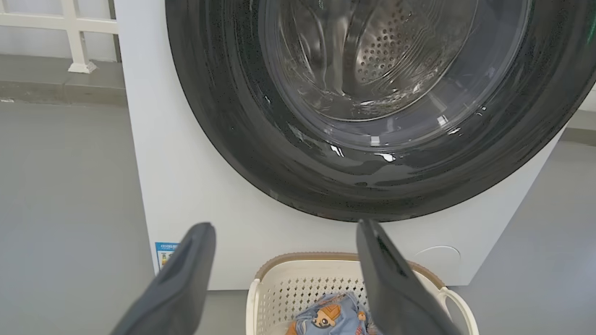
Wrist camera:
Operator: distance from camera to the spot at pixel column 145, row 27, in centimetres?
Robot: About 35.8 centimetres.
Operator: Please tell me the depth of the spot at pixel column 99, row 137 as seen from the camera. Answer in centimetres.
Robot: Approximately 100.0 centimetres.
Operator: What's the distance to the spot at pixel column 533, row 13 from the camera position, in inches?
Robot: Around 14.7 inches.
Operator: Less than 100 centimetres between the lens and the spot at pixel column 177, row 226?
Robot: yes
